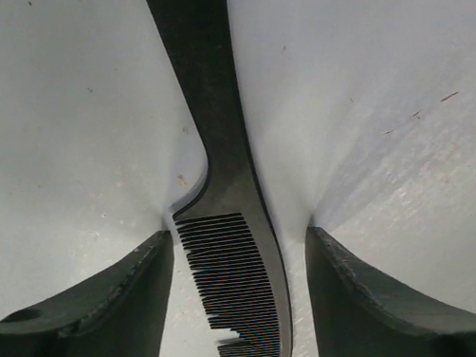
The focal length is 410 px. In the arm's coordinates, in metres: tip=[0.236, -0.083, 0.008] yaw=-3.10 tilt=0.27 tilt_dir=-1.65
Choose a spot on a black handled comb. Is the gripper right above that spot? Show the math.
Black handled comb: at (225, 229)
Spot straight below the gripper: (239, 237)
Offset right in the image ≈ -0.005 m
Offset up in the image ≈ 0.003 m
Image right, in the arm's axes = (cos(yaw), sin(yaw)) = (cos(-3.10), sin(-3.10)) = (-0.999, -0.042)
Image up, in the arm's axes = (-sin(yaw), cos(yaw)) = (0.042, -0.999)
Move = offset right × image right + offset up × image up = -0.005 × (-0.999, -0.042) + 0.003 × (0.042, -0.999) = (0.005, -0.003) m
New position = tip + move = (0.236, -0.083) + (0.005, -0.003) = (0.241, -0.086) m
Length of the move = √(0.005² + (-0.003)²) = 0.006 m
Lined up (within 0.02 m)? 0.006 < 0.02, so yes
